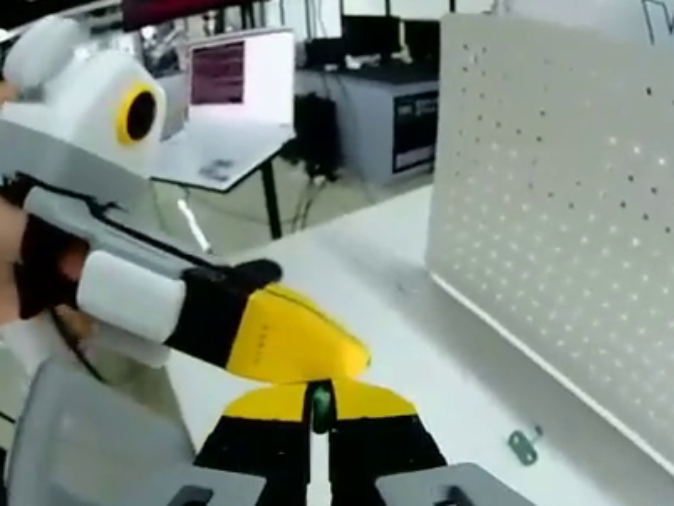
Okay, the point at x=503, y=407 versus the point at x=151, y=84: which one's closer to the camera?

the point at x=151, y=84

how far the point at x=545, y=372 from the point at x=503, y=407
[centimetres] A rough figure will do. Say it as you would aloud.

eight centimetres

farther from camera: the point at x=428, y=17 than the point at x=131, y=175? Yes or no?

yes

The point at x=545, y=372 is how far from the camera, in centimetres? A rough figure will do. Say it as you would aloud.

thirty-seven centimetres

